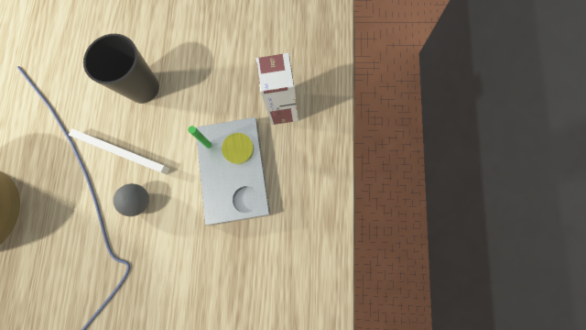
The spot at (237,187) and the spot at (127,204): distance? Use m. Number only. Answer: 0.136
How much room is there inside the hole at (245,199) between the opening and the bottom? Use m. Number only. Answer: 0.013
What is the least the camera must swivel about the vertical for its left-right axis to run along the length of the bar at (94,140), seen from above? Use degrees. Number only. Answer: 22
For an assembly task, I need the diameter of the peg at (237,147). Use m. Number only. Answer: 0.041
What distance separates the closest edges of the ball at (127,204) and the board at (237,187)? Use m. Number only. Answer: 0.070
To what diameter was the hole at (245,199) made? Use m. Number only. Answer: 0.034
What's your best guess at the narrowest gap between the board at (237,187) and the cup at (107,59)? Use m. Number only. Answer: 0.084
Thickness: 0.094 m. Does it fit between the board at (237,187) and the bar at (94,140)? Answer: No
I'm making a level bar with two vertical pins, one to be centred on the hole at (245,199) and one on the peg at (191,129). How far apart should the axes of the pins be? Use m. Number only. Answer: 0.089
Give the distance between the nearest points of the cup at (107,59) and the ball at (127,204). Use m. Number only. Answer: 0.118
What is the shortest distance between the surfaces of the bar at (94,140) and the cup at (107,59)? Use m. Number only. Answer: 0.067
